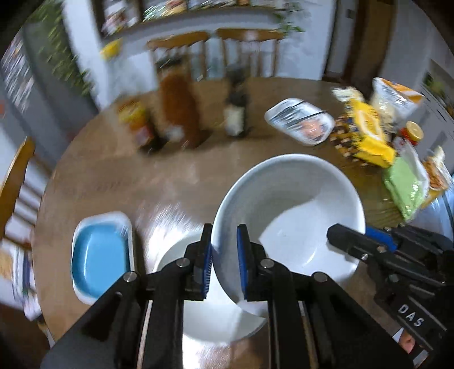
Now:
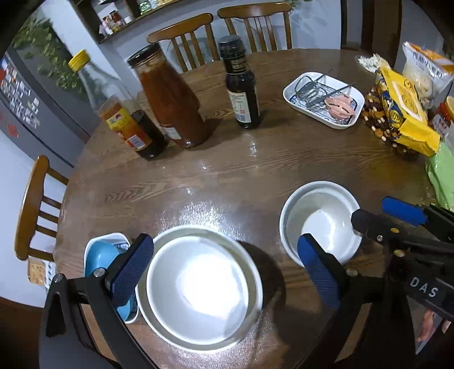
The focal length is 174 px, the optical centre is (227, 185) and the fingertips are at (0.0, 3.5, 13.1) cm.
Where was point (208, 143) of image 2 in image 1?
[201, 147]
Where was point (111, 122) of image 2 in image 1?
[125, 114]
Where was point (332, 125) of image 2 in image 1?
[305, 142]
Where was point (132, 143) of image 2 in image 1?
[139, 136]
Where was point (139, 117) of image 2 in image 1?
[149, 114]
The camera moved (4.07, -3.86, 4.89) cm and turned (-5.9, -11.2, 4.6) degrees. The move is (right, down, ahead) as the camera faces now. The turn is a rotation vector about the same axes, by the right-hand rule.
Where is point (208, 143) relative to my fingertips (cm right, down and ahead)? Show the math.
Match in image 1: (201, 147)
Lens distortion: small
With the camera's turn undone = (201, 147) rotated by (5.9, 11.2, -4.6) degrees = (231, 129)
Parallax in x = 231 - 208 = 23 px
Pixels from centre = 231 - 227 = 4 px
Depth = (focal length * move right - pixels from centre * move ahead) / parallax = (174 * 4.07 - 4 * 4.89) / 23 = (708.18 - 19.56) / 23 = 688.62 / 23 = 29.9 cm
Right of the camera ≈ -3.3 cm
Down from the camera ≈ -7.4 cm
Offset = (right, down, depth) - fingertips = (-3.3, -7.4, 29.9) - (0.0, 3.5, 13.1) = (-3.3, -10.9, 16.8) cm
Between the fingers? no
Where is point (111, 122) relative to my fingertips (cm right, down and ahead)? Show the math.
Match in image 1: (125, 114)
Lens distortion: large, but it mostly cancels out here
With the camera's turn undone = (125, 114) rotated by (5.9, 11.2, -4.6) degrees = (158, 107)
Parallax in x = 158 - 111 = 47 px
Pixels from centre = 158 - 227 = -69 px
Depth = (focal length * move right - pixels from centre * move ahead) / parallax = (174 * 4.07 - (-69) * 4.89) / 47 = (708.18 - (-337.41)) / 47 = 1045.59 / 47 = 22.2 cm
Right of the camera ≈ -18.9 cm
Down from the camera ≈ -10.1 cm
Offset = (right, down, depth) - fingertips = (-18.9, -10.1, 22.2) - (0.0, 3.5, 13.1) = (-18.9, -13.6, 9.1) cm
Between the fingers? no
